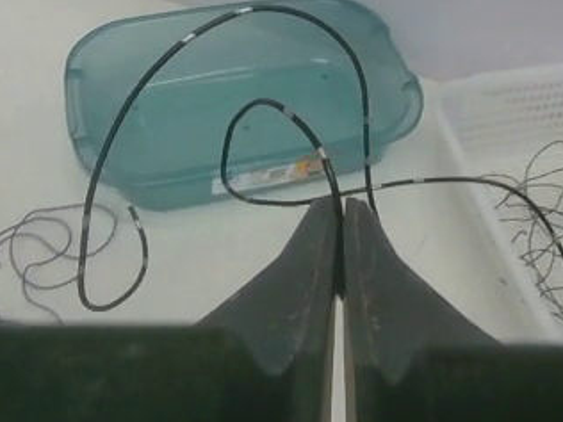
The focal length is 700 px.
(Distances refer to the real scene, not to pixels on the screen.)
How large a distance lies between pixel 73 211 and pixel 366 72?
0.38 m

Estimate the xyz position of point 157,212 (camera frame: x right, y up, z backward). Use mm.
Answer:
(-129, 1, -748)

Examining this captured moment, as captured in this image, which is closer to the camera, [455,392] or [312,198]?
[455,392]

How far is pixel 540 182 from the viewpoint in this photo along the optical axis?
2.549 feet

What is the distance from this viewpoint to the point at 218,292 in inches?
27.42

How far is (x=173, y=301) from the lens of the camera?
2.261ft

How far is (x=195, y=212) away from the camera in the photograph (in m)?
0.75

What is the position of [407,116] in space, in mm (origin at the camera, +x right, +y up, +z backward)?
(136, 103, -730)

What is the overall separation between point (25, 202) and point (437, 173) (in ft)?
1.49

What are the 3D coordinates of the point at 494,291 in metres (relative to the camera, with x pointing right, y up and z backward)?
(0.220, -0.081, -0.704)

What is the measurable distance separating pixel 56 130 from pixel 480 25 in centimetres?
52.0

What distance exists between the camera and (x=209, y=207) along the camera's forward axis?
75.5 centimetres

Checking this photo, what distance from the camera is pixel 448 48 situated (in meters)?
0.85

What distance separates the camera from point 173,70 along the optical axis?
854 mm

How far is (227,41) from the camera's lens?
2.803 ft

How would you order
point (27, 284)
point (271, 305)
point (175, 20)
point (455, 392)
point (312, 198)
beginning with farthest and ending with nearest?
point (175, 20) > point (312, 198) > point (27, 284) > point (271, 305) > point (455, 392)

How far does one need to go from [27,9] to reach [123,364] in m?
1.02

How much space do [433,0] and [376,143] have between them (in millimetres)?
222

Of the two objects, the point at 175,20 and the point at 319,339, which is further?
the point at 175,20

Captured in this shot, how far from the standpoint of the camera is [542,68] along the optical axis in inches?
29.56

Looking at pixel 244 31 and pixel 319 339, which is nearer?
pixel 319 339

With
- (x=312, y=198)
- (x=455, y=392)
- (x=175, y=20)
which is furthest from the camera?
(x=175, y=20)

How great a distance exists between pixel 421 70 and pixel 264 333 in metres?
0.86
